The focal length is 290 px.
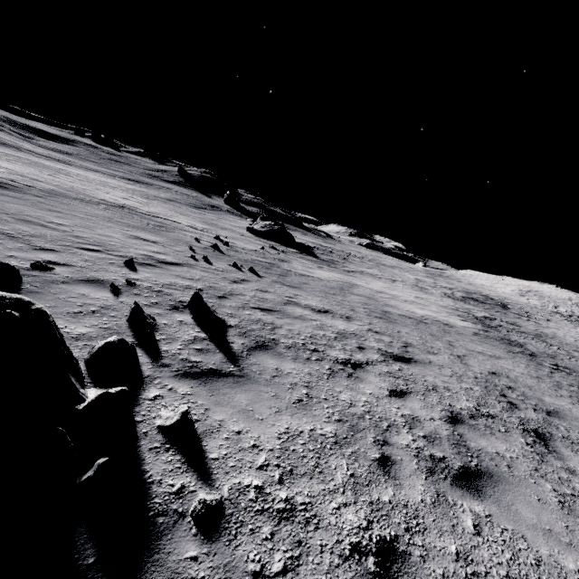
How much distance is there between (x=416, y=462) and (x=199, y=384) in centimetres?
332

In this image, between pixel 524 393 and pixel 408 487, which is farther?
pixel 524 393

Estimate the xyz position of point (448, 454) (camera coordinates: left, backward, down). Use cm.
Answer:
(-250, -455, 260)

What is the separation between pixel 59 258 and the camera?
7129 millimetres

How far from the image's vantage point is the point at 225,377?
15.2 feet

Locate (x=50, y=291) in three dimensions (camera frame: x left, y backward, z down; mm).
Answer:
(4488, -5430, 42)

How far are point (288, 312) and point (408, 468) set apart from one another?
5.51 metres

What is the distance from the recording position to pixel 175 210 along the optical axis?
29688 mm

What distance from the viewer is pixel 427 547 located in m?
2.91

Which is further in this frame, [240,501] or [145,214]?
[145,214]

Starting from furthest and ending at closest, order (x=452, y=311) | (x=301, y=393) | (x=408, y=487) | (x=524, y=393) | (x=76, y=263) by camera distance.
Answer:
(x=452, y=311) → (x=524, y=393) → (x=76, y=263) → (x=301, y=393) → (x=408, y=487)

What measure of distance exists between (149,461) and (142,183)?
5807 cm

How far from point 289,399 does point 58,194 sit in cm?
1800

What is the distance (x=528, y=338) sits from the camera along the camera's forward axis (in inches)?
760

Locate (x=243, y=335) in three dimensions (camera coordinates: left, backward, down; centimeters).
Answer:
(100, -635, 100)

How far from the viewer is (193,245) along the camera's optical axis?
46.4 ft

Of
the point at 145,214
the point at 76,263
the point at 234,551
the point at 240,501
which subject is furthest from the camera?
the point at 145,214

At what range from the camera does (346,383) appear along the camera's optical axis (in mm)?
5742

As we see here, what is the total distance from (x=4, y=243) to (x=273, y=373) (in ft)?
23.5

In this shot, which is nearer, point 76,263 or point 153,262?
point 76,263

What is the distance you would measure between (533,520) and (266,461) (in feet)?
11.9

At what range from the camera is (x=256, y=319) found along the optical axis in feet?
24.5

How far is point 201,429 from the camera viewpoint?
345 centimetres
